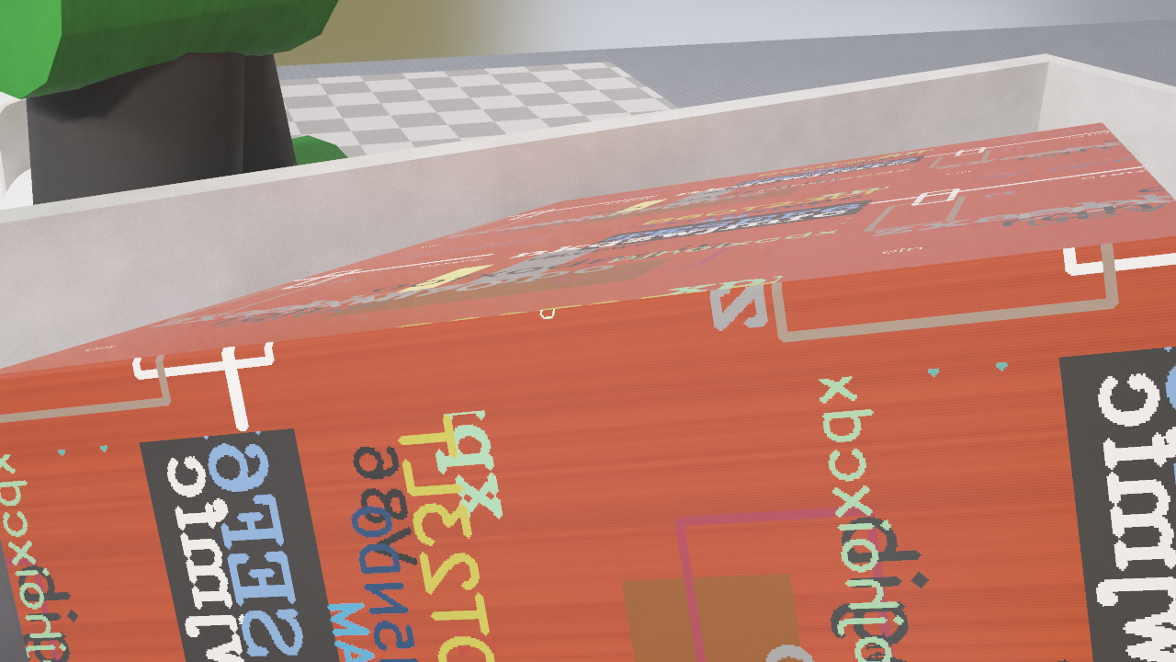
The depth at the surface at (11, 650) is 0.47 metres.
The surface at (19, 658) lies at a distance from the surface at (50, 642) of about 0.26 metres.
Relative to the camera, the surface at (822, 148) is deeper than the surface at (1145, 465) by 0.41 metres.
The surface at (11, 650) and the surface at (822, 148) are 0.38 metres apart.
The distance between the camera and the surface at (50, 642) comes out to 0.24 metres.
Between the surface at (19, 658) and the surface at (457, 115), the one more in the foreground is the surface at (19, 658).
